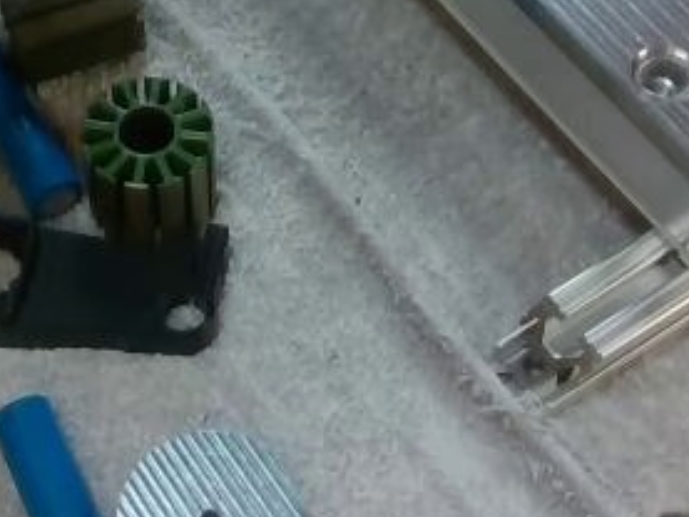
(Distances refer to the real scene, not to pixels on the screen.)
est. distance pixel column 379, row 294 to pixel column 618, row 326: 3 inches
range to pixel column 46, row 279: 18 inches
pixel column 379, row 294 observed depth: 18 inches
